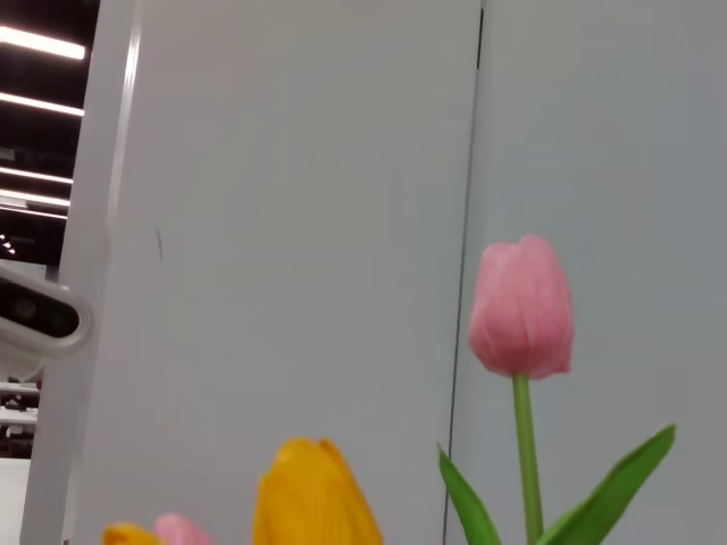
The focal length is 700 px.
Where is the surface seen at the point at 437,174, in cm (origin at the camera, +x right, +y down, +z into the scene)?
(10.7, -10.5, 80.9)

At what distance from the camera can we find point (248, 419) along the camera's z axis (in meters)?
0.697

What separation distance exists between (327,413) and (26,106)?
5.438m

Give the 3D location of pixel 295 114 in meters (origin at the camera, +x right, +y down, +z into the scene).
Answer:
(-0.052, -0.160, 0.744)

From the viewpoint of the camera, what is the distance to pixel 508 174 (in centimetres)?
82.8

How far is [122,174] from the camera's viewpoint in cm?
66.4

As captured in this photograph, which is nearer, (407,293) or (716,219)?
(716,219)

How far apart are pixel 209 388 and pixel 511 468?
0.324 meters

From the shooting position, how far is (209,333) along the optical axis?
686 mm

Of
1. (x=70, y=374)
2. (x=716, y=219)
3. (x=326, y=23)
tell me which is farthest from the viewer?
(x=70, y=374)

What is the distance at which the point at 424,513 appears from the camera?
0.779m

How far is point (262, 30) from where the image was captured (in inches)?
29.08

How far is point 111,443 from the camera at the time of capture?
0.640m

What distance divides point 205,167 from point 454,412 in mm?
388

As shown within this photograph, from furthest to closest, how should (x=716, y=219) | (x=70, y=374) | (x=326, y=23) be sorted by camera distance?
(x=70, y=374), (x=326, y=23), (x=716, y=219)

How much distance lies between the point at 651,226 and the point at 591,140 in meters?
0.122

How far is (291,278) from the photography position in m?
0.727

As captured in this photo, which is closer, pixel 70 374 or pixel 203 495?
pixel 203 495

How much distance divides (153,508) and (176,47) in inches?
17.38

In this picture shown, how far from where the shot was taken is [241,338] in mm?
699

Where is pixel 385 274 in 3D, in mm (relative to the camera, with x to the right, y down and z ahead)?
(45, 9, 773)

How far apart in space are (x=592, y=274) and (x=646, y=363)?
4.18 inches
